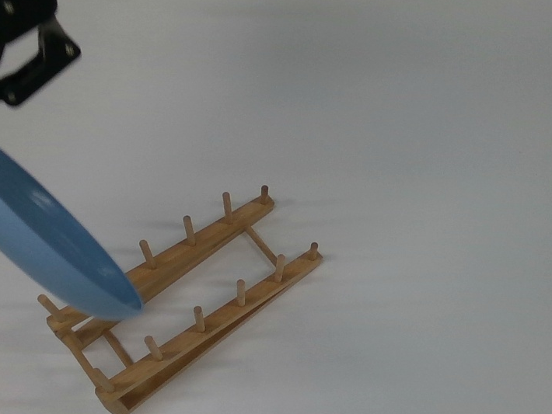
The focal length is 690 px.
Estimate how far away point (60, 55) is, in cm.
43.8
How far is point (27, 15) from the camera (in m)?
0.421
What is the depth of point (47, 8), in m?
0.424
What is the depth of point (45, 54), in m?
0.434
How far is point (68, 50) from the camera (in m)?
0.438
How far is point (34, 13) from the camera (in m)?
0.422
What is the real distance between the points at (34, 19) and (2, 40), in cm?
2.4
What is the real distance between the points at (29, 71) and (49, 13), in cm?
3.8
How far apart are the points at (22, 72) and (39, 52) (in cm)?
2.2
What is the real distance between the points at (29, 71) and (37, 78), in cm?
0.7
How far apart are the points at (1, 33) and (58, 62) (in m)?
0.039
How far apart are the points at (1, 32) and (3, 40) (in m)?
0.005
